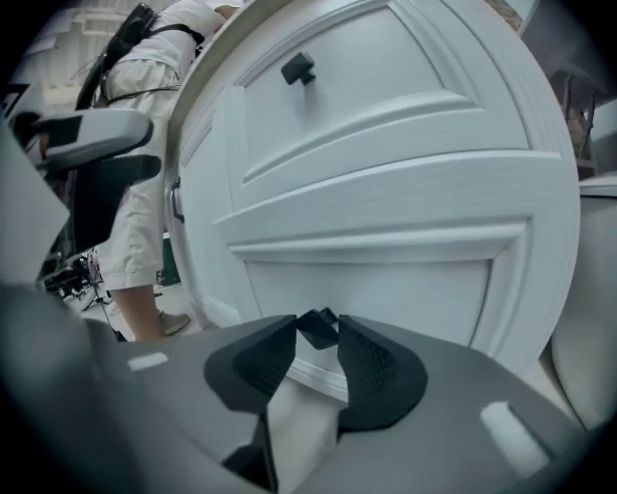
> Q: distance between pixel (251, 147) and pixel (234, 229), in cm?
10.3 cm
> Q: distance between pixel (349, 258) and pixel (409, 269), in cm?
4.2 cm
> Q: distance between pixel (405, 222) and pixel (314, 111), in cm?
11.6 cm
> Estimate the extra distance from the camera to pixel (234, 229) compared with pixel (405, 222). Use cm.
10.6 cm
> So how far away from us is pixel (349, 258) in this picture, in cm?
10.8 cm
> Give me the range from the camera to pixel (195, 127). Use cm.
22.7 cm
> From the camera, how far is pixel (409, 269), in cm?
8.7 cm
